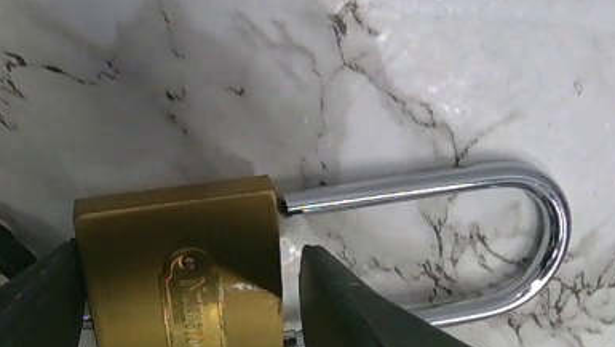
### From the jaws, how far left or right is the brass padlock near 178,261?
3 millimeters left.

